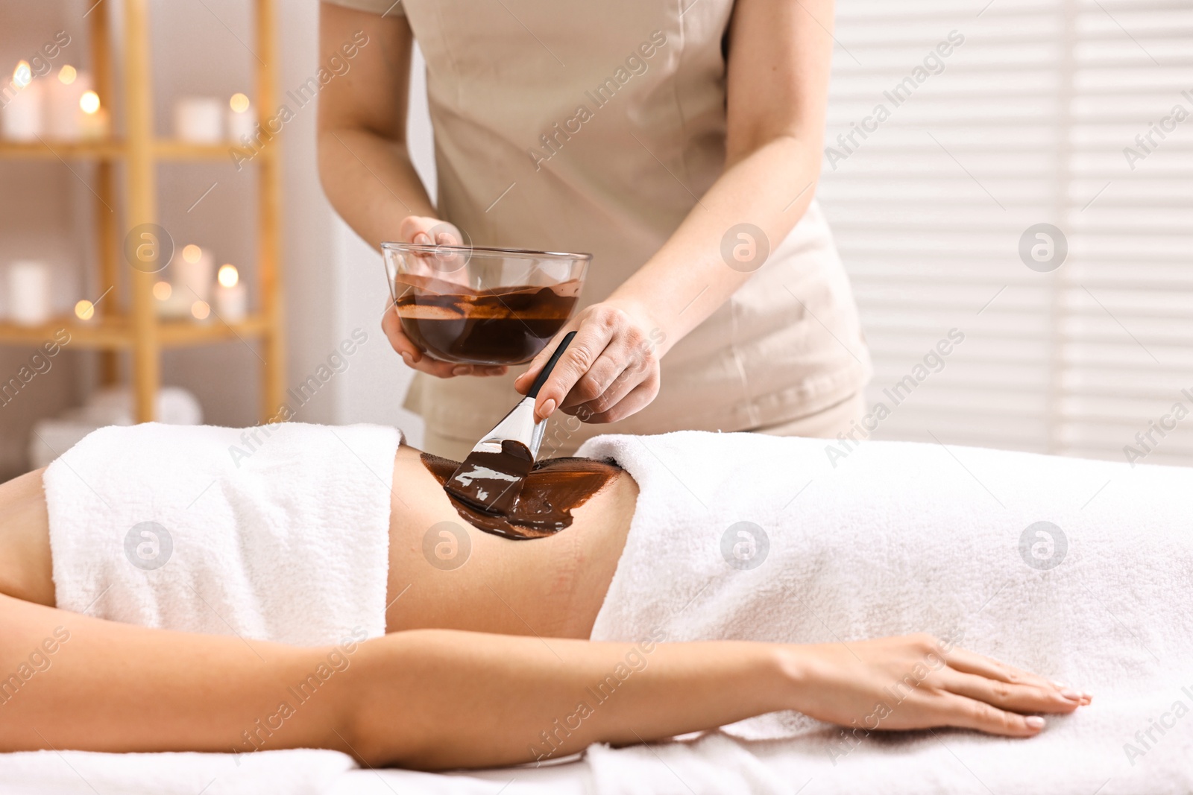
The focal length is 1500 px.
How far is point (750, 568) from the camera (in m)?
1.08
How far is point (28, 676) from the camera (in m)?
0.98
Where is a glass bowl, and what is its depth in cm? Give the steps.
Pixel: (481, 298)
Opposite edges: (391, 293), (574, 303)
Span in the image = sqrt((574 - 391)^2 + (303 - 293)^2) = 183 px
Physical span ≈ 13.8 cm
Distance from the camera = focal length * physical span / span in the image = 1500 * 13.8 / 183 = 113.1 cm
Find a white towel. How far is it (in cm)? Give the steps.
Pixel: (226, 528)
Opposite edges: (51, 524), (388, 533)
Span in the image = sqrt((388 - 51)^2 + (533 - 524)^2) = 337 px
Physical span ≈ 24.1 cm
Distance from the camera = focal length * physical span / span in the image = 1500 * 24.1 / 337 = 107.3 cm
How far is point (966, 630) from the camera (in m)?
1.07
